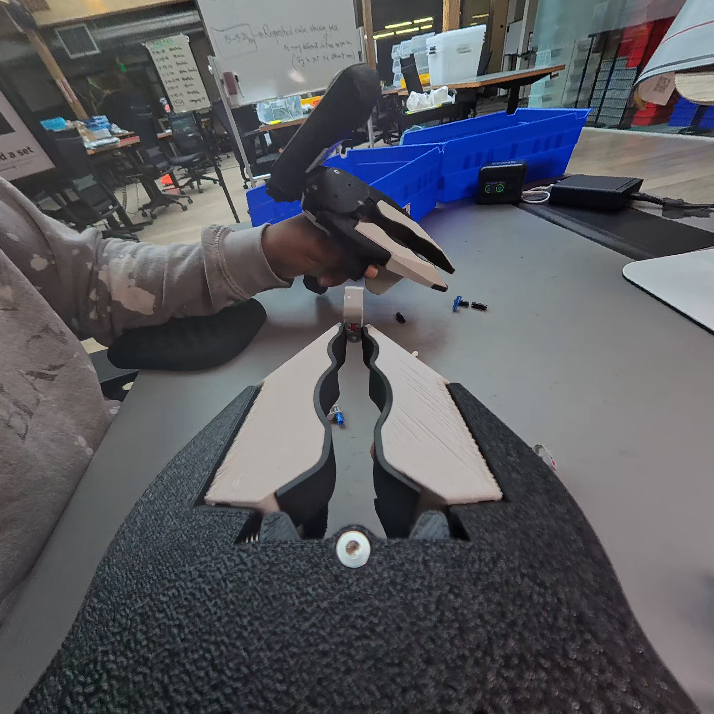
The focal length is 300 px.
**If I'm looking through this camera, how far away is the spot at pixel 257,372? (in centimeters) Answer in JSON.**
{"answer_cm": 30.0}

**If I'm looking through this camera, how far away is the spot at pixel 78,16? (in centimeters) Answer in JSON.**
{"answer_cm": 427.1}

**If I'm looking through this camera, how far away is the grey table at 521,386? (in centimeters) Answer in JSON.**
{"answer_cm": 23.8}

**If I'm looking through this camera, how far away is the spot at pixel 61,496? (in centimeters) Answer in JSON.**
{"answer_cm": 21.6}

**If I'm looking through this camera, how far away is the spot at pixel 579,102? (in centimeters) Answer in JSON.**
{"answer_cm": 423.3}

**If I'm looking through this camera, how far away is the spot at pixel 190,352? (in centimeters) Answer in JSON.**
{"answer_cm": 31.4}

